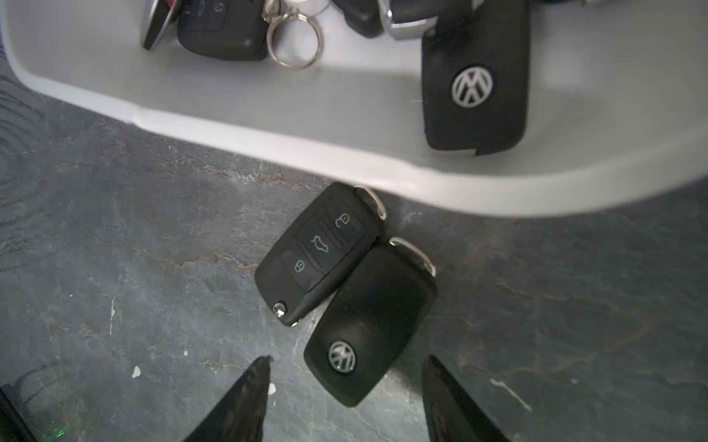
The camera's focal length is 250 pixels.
The forward offset of the buttons-up car key at <320, 252> from the gripper's fingertips along the tool axis is 26 millimeters.
The approach depth from the fingertips to the badge-up car key at <370, 325> is about 8 millimeters.
The vertical component of the buttons-up car key at <320, 252>'s offset from the gripper axis, in the wrist image, is 29 millimeters up.
Centering the tool tip on the buttons-up car key at <320, 252> calls for a sideways translation of 12 millimeters left.
Pointing the fingers straight at the badge-up car key at <370, 325> calls for a shift of 9 millimeters right and 9 millimeters up.
